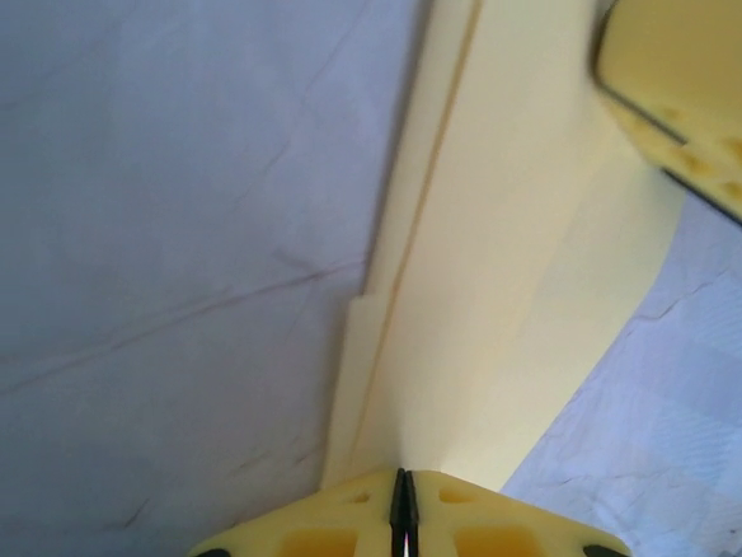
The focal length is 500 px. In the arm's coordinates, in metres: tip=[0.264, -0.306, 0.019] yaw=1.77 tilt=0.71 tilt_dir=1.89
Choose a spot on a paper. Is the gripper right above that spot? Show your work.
Paper: at (508, 254)
Where the gripper would land: (396, 489)
Error right in the picture ~ 0.028 m
Error up in the picture ~ 0.040 m
Picture right, in the arm's axes = (cos(yaw), sin(yaw)) = (cos(1.77), sin(1.77)) = (-0.198, 0.980)
Picture up, in the arm's axes = (-sin(yaw), cos(yaw)) = (-0.980, -0.198)
Move = error right * picture right + error up * picture up = 0.028 * (-0.198, 0.980) + 0.040 * (-0.980, -0.198) = (-0.045, 0.020) m
Target = tip + move = (0.264, -0.306) + (-0.045, 0.020) = (0.219, -0.286) m
Length of the move = sqrt((-0.045)**2 + 0.020**2) = 0.049 m
Lined up (within 0.02 m)? 0.049 >= 0.02, so no
